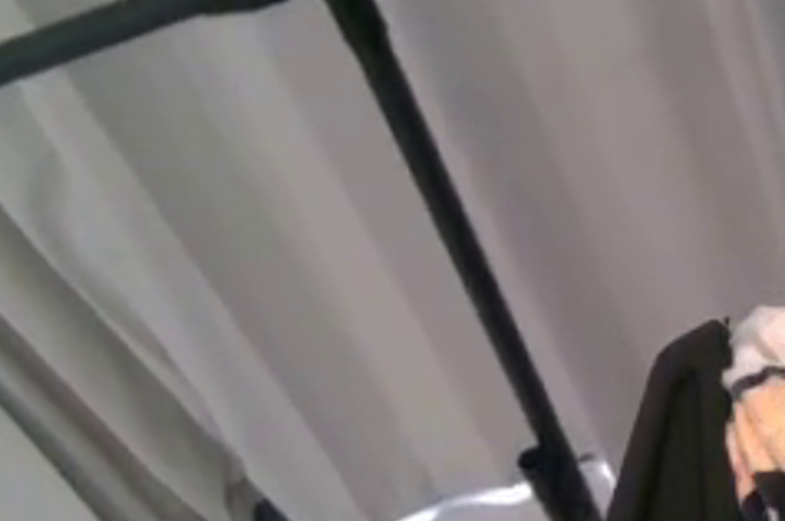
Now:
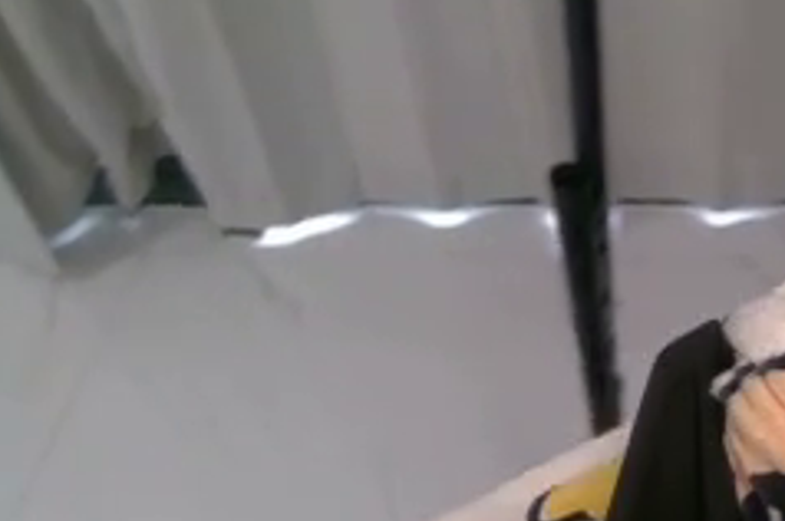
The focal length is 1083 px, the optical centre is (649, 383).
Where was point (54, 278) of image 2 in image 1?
out of view
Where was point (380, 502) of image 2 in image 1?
out of view
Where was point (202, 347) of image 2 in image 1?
out of view
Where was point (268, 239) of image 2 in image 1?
out of view
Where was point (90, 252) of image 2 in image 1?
out of view
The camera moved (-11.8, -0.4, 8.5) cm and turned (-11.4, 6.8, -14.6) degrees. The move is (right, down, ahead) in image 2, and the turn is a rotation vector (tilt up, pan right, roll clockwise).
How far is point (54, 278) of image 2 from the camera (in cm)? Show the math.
Match in image 1: out of view, so can't triangulate
Estimated depth ≈ 166.9 cm
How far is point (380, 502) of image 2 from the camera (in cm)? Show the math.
Match in image 1: out of view, so can't triangulate
Estimated depth ≈ 141.4 cm
